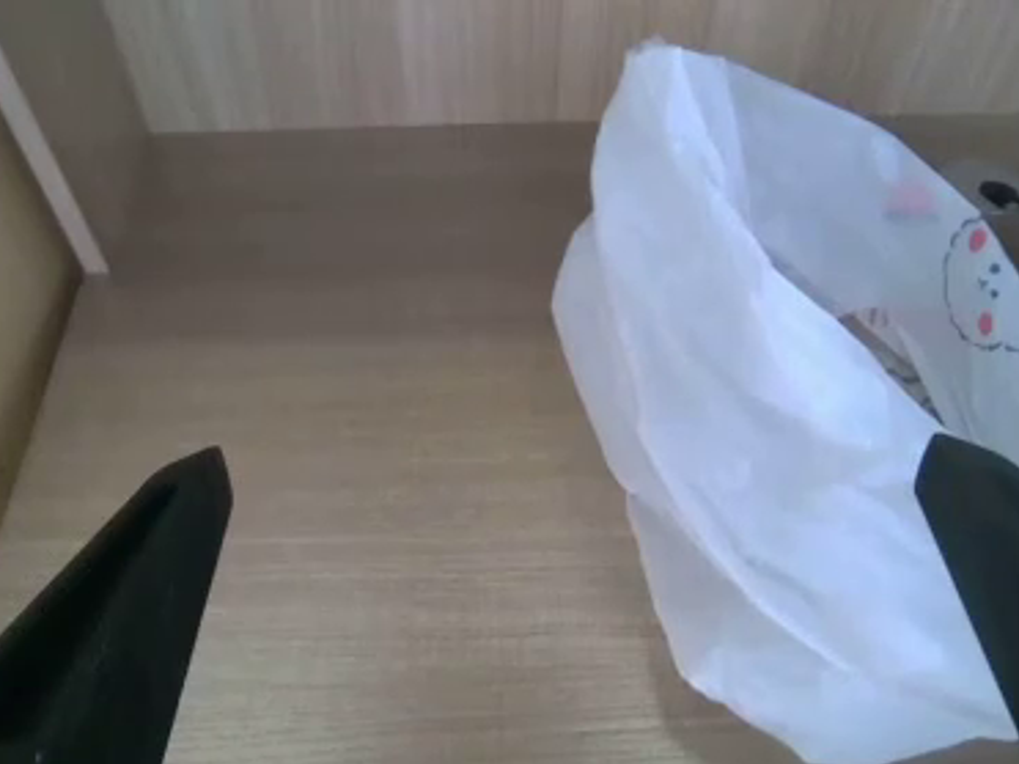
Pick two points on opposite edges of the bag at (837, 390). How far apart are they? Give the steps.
Physical span ≈ 31.0 cm
Edges: (720, 60), (963, 743)
Span in pixels = √((963 - 720)² + (743 - 60)²) = 725 px
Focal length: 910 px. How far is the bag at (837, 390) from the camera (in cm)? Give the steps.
Distance = focal length × physical span / span in pixels = 910 × 31.0 / 725 = 38.9 cm
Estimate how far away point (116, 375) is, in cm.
50.8
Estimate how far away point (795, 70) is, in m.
0.612
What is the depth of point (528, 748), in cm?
39.3
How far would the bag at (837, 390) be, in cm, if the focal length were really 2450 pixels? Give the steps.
Distance = focal length × physical span / span in pixels = 2450 × 31.0 / 725 = 104.8 cm
